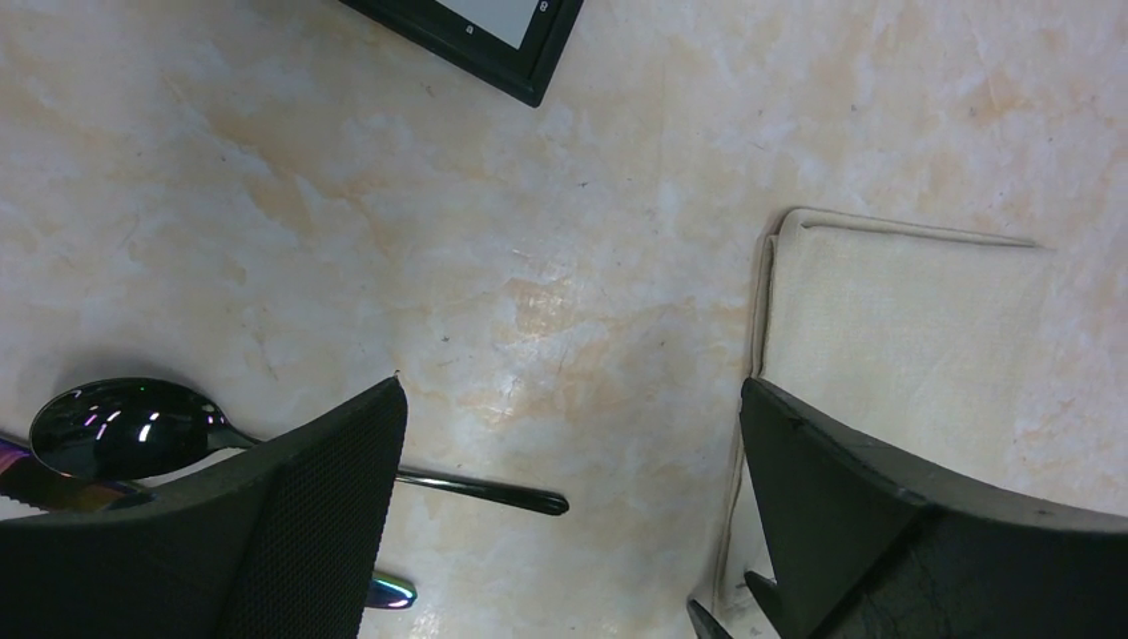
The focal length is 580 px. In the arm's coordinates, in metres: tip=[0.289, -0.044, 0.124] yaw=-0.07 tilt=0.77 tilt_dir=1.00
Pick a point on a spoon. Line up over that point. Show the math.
Spoon: pixel (127, 429)
Spot straight below the gripper: (465, 314)
Error right in the picture ≈ -0.119 m
Error up in the picture ≈ -0.023 m
Picture right, in the arm's axes = (cos(yaw), sin(yaw)) = (cos(-0.07), sin(-0.07)) = (0.998, -0.070)
Picture up, in the arm's axes = (-sin(yaw), cos(yaw)) = (0.070, 0.998)
Move = error right × picture right + error up × picture up = -0.119 × (0.998, -0.070) + (-0.023) × (0.070, 0.998) = (-0.120, -0.015) m
Target = tip + move = (0.289, -0.044) + (-0.120, -0.015) = (0.169, -0.059) m
Distance to move = √((-0.120)² + (-0.015)²) = 0.121 m
Already lined up (within 0.02 m)? 0.121 ≥ 0.02, so no
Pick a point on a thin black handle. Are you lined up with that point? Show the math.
Thin black handle: pixel (546, 502)
Spot straight below the gripper: (465, 314)
Error right in the picture ≈ 0.037 m
Error up in the picture ≈ -0.099 m
Picture right, in the arm's axes = (cos(yaw), sin(yaw)) = (cos(-0.07), sin(-0.07)) = (0.998, -0.070)
Picture up, in the arm's axes = (-sin(yaw), cos(yaw)) = (0.070, 0.998)
Move = error right × picture right + error up × picture up = 0.037 × (0.998, -0.070) + (-0.099) × (0.070, 0.998) = (0.030, -0.101) m
Target = tip + move = (0.289, -0.044) + (0.030, -0.101) = (0.319, -0.145) m
Distance to move = √(0.030² + (-0.101)²) = 0.105 m
Lined up (within 0.02 m)? 0.105 ≥ 0.02, so no
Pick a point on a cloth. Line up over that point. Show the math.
Cloth: pixel (898, 305)
Spot straight below the gripper: (465, 314)
Error right in the picture ≈ 0.275 m
Error up in the picture ≈ -0.017 m
Picture right, in the arm's axes = (cos(yaw), sin(yaw)) = (cos(-0.07), sin(-0.07)) = (0.998, -0.070)
Picture up, in the arm's axes = (-sin(yaw), cos(yaw)) = (0.070, 0.998)
Move = error right × picture right + error up × picture up = 0.275 × (0.998, -0.070) + (-0.017) × (0.070, 0.998) = (0.273, -0.036) m
Target = tip + move = (0.289, -0.044) + (0.273, -0.036) = (0.562, -0.080) m
Distance to move = √(0.273² + (-0.036)²) = 0.275 m
Already lined up (within 0.02 m)? 0.275 ≥ 0.02, so no
